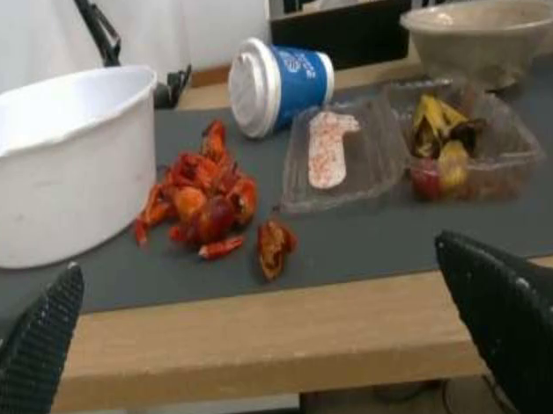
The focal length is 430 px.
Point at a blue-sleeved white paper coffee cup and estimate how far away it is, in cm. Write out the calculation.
Location: (277, 82)
Edges: (228, 82), (324, 103)
Apparent size = √((324 − 228)² + (103 − 82)²) = 98 px
Physical size ≈ 11.9 cm
Distance = focal length × physical size / apparent size = 430 × 11.9 / 98 = 52.2 cm
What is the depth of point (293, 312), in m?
0.277
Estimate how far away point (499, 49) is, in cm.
46.6
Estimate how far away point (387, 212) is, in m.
0.347
